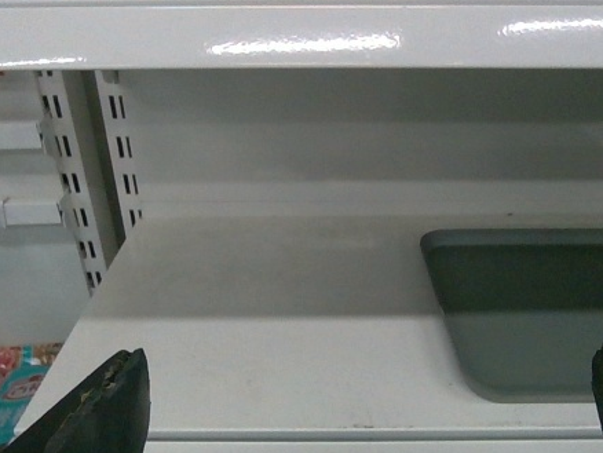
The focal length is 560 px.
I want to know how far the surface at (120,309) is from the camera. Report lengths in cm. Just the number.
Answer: 54.2
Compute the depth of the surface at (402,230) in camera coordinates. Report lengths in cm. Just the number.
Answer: 66.4
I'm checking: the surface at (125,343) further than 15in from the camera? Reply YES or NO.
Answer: YES.
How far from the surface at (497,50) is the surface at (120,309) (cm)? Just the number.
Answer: 42.4
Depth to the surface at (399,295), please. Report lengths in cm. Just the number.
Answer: 54.7
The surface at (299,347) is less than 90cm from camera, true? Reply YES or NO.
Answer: YES.
